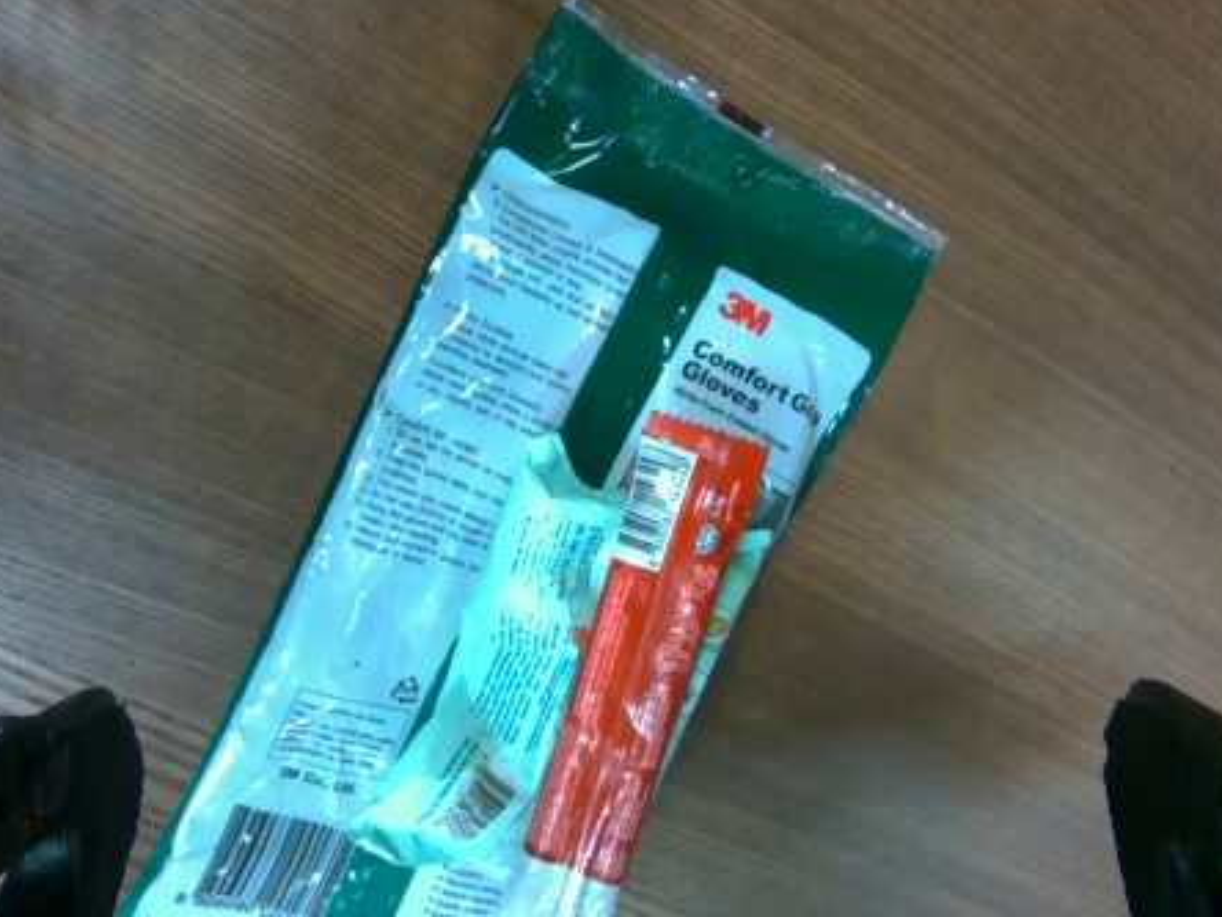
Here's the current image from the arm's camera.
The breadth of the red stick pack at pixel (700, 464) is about 27 millimeters.
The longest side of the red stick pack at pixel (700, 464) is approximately 119 millimeters.
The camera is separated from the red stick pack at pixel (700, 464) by 226 millimeters.
